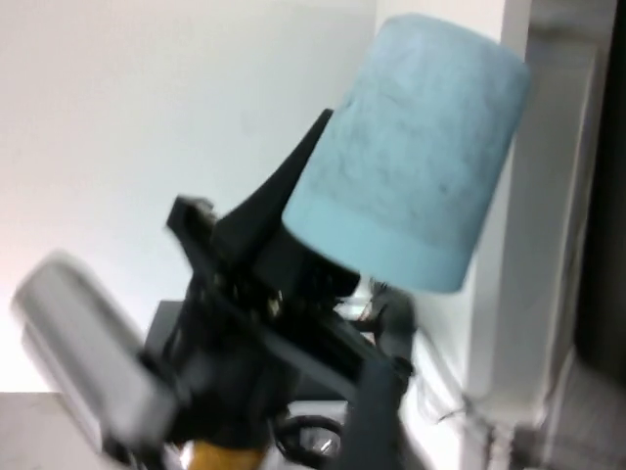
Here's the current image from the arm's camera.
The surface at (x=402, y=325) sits 97.2 centimetres from the camera.
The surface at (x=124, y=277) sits 144.7 centimetres from the camera.
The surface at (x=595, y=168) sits 65.0 centimetres from the camera.
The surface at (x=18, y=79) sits 130.2 centimetres from the camera.
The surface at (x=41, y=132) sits 133.6 centimetres from the camera.
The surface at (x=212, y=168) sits 141.6 centimetres from the camera.
